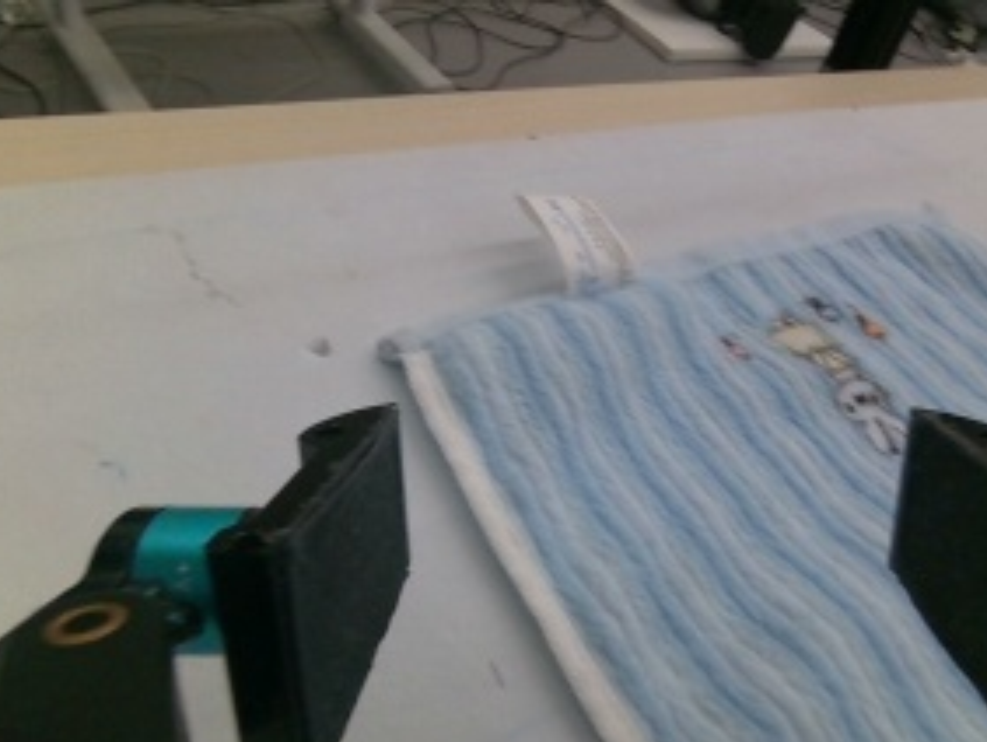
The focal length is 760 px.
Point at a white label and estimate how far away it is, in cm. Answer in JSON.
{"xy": [582, 239], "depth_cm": 24.6}
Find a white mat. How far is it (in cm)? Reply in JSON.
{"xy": [99, 369], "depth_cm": 18.3}
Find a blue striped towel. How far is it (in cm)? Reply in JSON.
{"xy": [747, 526], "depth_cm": 19.4}
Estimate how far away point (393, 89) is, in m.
1.58
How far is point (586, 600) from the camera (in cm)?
16.9
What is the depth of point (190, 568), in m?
0.07
